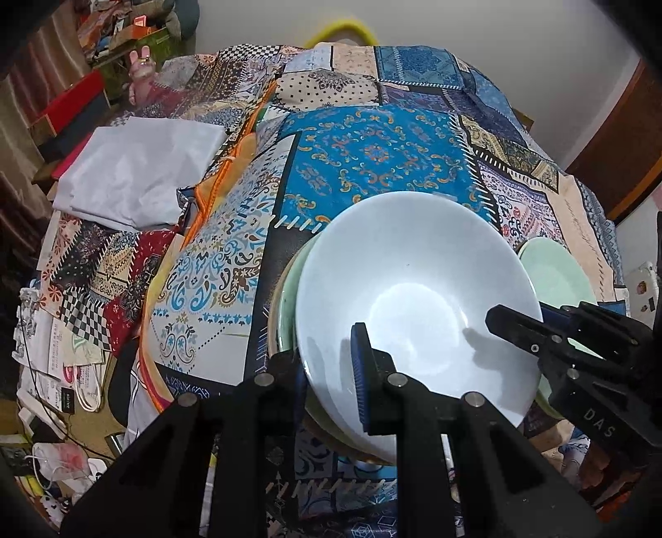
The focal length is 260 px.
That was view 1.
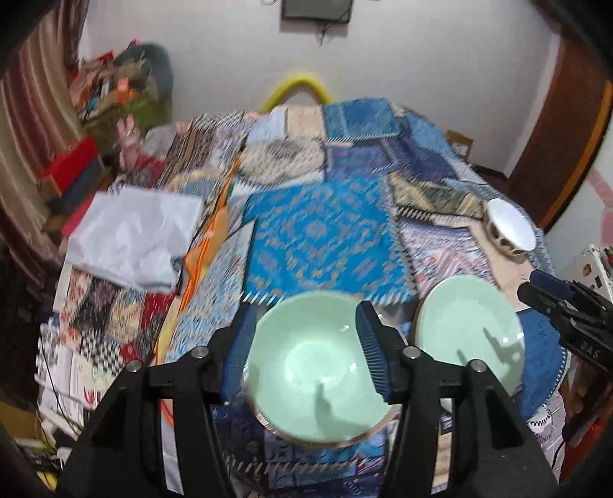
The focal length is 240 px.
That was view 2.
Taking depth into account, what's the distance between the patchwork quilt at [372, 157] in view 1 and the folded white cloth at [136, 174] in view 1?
About 19 in
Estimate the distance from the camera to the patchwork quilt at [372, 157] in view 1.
About 10 in
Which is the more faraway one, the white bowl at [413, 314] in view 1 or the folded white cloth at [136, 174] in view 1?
The folded white cloth
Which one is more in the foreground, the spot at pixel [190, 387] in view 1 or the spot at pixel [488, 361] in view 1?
The spot at pixel [488, 361] in view 1
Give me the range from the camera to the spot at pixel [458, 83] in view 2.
About 45 in
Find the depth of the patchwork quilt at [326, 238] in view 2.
About 14 in
